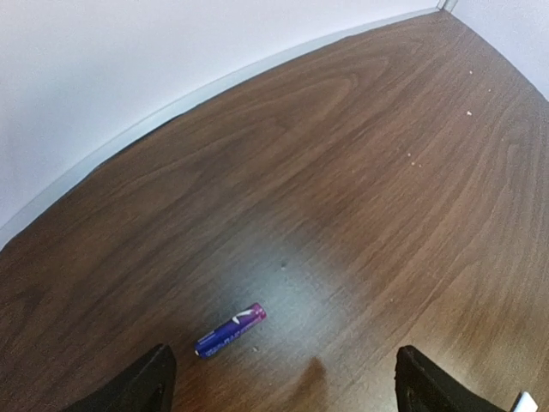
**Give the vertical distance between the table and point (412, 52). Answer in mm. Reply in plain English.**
Measured up from the table, point (412, 52) is at 0 millimetres.

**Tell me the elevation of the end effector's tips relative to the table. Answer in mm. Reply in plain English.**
The tool tip's height over the table is 62 millimetres.

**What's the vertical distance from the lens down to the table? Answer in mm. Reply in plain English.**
The camera is 167 millimetres above the table.

